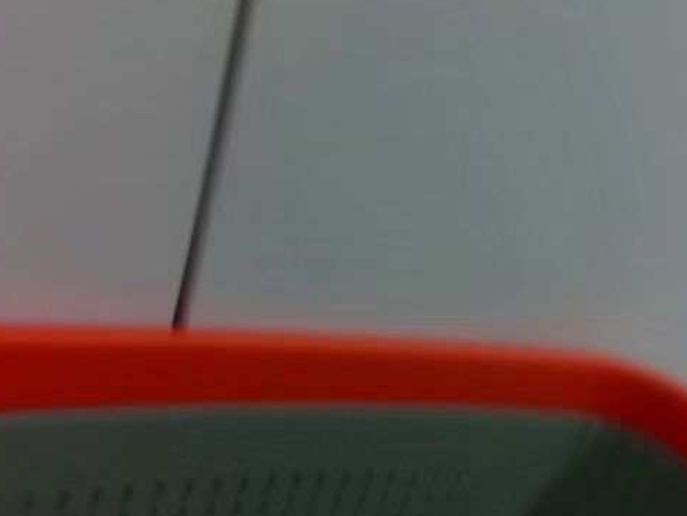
<question>Range to the point at (412, 170)? Report lengths in metres. Roughly is fine.</question>
<answer>0.29m</answer>
<question>Between the point at (651, 348) and the point at (400, 238), which is further from where the shot was taken?</question>
<answer>the point at (651, 348)</answer>
<question>Out of the point at (435, 458) and the point at (3, 92), which is closer in?</question>
<answer>the point at (3, 92)</answer>
<question>How much distance separates the camera from the point at (492, 258)? Report lengths in metres. Roughly is fine.</question>
<answer>0.33m</answer>
<question>At what distance from the camera does the point at (589, 42) appear? Report lengths in metres. Roughly is fine.</question>
<answer>0.30m</answer>
